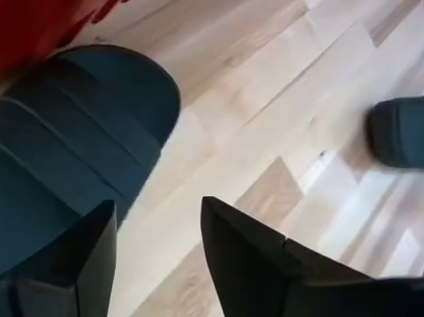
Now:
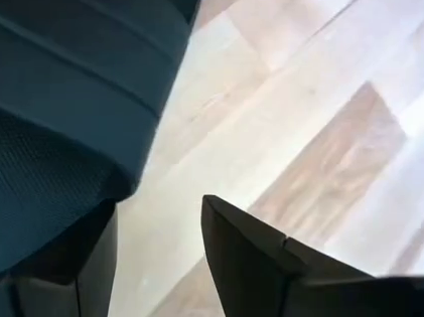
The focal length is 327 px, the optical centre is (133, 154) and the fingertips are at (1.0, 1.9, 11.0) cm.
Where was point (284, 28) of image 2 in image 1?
[227, 118]
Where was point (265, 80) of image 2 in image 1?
[213, 152]
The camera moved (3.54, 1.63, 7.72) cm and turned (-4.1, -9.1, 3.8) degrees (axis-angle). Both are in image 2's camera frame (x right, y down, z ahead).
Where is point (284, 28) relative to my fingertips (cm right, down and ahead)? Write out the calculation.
Same point in image 1: (227, 118)
Lens distortion: small
Corrected for the turn = (227, 118) rotated by (4.1, 9.1, -3.8) degrees = (284, 83)
Parallax in y = 83 - 28 = 55 px
Pixels from centre = 83 - 154 = -71 px
Depth = (focal length * move down - pixels from centre * move ahead) / parallax = (327 * 1.63 - (-71) * 7.72) / 55 = (533.01 - (-548.12)) / 55 = 1081.13 / 55 = 19.7 cm
Right of the camera ≈ 9.2 cm
Down from the camera ≈ -7.7 cm
Offset = (right, down, depth) - fingertips = (9.2, -7.7, 19.7) - (1.0, 1.9, 11.0) = (8.2, -9.6, 8.7) cm
If I closed now, would that point be between the fingertips? no
